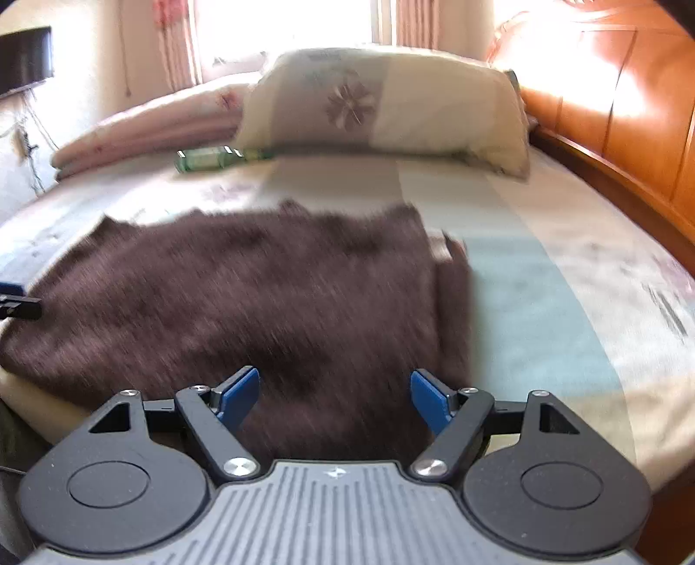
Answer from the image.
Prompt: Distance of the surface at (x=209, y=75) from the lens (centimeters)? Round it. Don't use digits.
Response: Two hundred four centimetres

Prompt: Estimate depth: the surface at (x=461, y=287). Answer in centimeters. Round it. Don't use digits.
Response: Twenty-five centimetres

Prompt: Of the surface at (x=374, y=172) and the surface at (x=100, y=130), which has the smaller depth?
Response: The surface at (x=374, y=172)

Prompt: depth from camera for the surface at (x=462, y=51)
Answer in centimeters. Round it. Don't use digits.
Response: One hundred seventy-two centimetres

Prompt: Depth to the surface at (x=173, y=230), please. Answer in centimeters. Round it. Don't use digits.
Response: Thirty-two centimetres

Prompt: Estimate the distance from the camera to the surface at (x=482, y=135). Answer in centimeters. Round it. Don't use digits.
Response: Fifty-five centimetres

